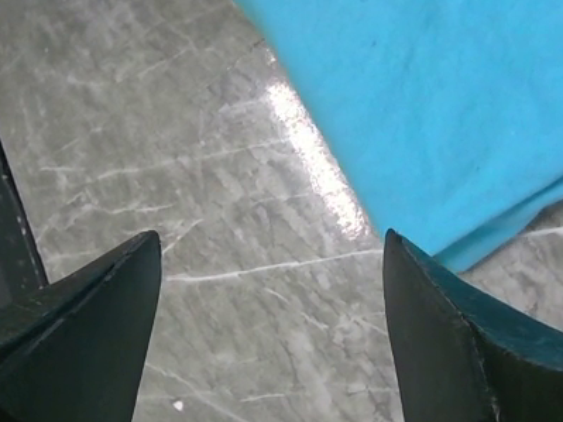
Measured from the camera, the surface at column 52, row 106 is 44 cm away.
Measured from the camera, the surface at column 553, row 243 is 27 cm away.
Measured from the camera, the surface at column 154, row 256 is 14 cm away.
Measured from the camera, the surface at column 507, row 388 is 6 cm away.
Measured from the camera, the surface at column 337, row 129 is 32 cm away.
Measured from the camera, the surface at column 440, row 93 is 29 cm away.
